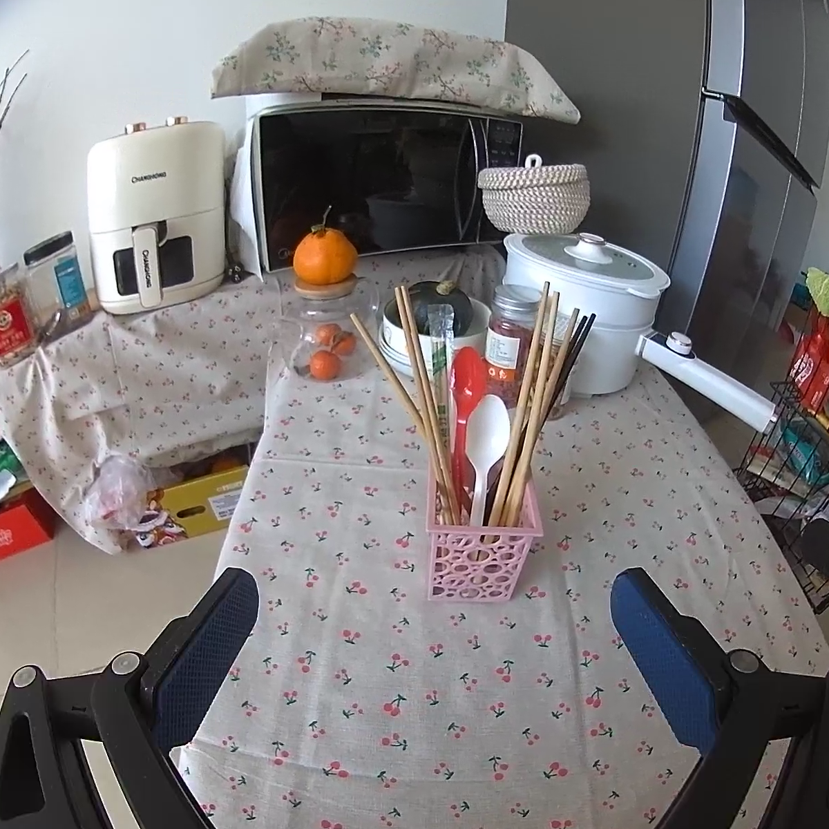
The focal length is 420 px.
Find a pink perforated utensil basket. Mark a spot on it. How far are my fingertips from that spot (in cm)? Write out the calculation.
Where the fingertips would meet: pixel (436, 561), depth ≈ 13.1 cm
Pink perforated utensil basket: pixel (467, 568), depth ≈ 30.5 cm
Ahead = object depth - fingertip depth = 30.5 - 13.1 = 17.4 cm
Right of the fingertips ≈ 2.2 cm
Down from the fingertips ≈ 5.3 cm
Distance = √(ahead² + right² + down²) = √(17.4² + 2.2² + 5.3²) = 18.3 cm
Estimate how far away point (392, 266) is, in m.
0.699
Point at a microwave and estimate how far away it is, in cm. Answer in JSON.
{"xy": [389, 169], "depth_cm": 54.7}
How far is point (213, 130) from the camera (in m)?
0.434
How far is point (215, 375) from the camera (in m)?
0.624
